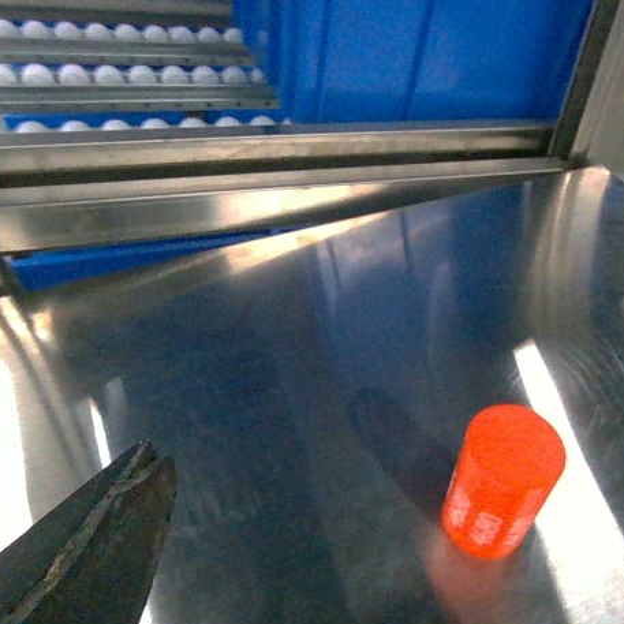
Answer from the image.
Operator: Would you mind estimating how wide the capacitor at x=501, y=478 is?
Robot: approximately 4.4 centimeters
